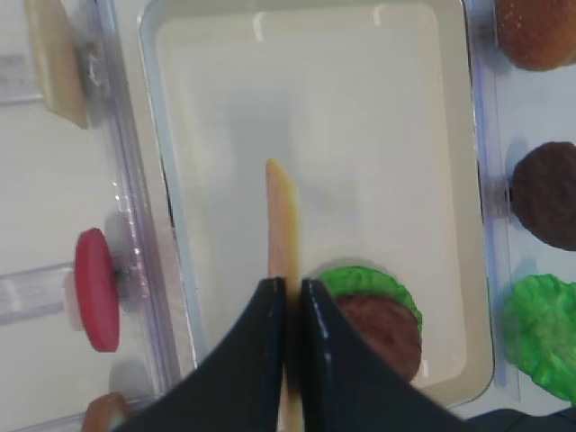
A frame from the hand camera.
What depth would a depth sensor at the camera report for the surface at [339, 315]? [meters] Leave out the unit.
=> 0.10
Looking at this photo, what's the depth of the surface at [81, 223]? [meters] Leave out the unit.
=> 0.32
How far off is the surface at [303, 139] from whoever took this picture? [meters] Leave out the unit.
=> 0.35
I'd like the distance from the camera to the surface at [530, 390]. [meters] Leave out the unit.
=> 0.43
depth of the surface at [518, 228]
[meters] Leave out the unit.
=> 0.41
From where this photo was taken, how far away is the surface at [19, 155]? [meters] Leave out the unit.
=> 0.31
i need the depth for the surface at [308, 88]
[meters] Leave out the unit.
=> 0.35
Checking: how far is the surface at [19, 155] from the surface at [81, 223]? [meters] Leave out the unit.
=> 0.06
